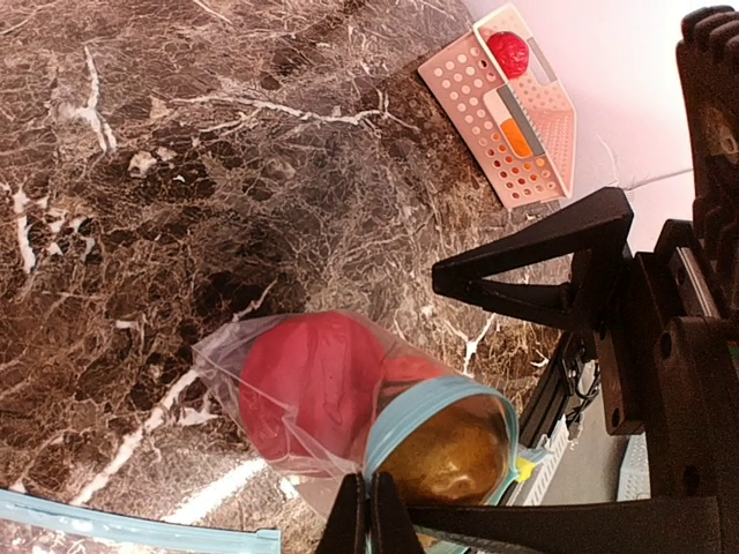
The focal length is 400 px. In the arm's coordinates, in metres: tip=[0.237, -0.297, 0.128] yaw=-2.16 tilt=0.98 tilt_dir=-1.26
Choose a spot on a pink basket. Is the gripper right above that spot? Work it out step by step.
Pink basket: pixel (465, 77)
Going straight down, the gripper lands at: (206, 440)
Offset right in the picture ~ 0.196 m
Offset up in the picture ~ 0.315 m
Picture right, in the arm's axes = (cos(yaw), sin(yaw)) = (cos(-2.16), sin(-2.16)) = (-0.556, -0.831)
Picture up, in the arm's axes = (-sin(yaw), cos(yaw)) = (0.831, -0.556)
Move = offset right * picture right + offset up * picture up = 0.196 * (-0.556, -0.831) + 0.315 * (0.831, -0.556) = (0.153, -0.338) m
New position = tip + move = (0.237, -0.297) + (0.153, -0.338) = (0.390, -0.635) m
Distance to move = sqrt(0.153**2 + (-0.338)**2) = 0.371 m
Lined up (within 0.02 m)? 0.371 >= 0.02, so no
